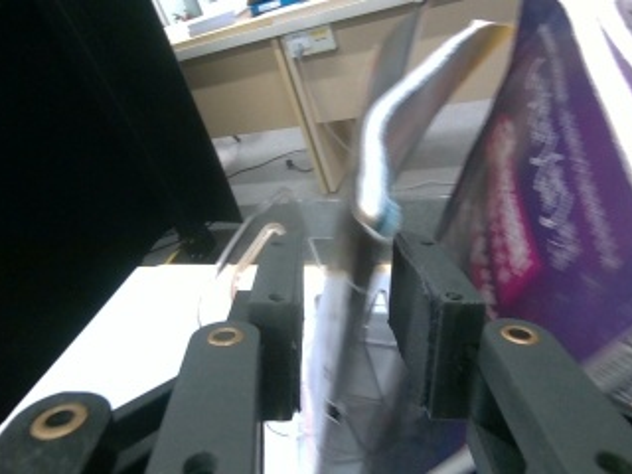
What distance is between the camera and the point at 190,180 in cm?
151.3

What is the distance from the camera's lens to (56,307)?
1313 millimetres

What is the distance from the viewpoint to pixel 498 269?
159 mm

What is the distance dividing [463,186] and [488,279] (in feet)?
0.364

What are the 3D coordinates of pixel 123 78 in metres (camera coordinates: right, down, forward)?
(-0.591, -0.488, 1.303)

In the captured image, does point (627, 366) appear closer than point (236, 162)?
Yes

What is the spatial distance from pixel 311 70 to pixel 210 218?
2.143 feet

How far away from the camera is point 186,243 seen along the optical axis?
1.671 m

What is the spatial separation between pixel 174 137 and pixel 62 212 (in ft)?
1.379

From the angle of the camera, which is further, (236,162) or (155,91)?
(236,162)

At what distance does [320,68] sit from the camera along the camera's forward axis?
4.960ft

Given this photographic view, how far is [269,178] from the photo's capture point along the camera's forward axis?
2.120 m

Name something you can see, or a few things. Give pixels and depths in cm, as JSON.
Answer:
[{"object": "purple-covered book", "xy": [534, 198], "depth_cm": 14.6}]

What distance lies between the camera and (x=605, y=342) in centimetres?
9.1

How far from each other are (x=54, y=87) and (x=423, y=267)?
58.50 inches

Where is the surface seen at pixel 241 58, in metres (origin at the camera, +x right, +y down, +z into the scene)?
(-0.271, -0.654, 1.565)

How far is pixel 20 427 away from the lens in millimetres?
53

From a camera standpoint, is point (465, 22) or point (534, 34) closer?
point (534, 34)
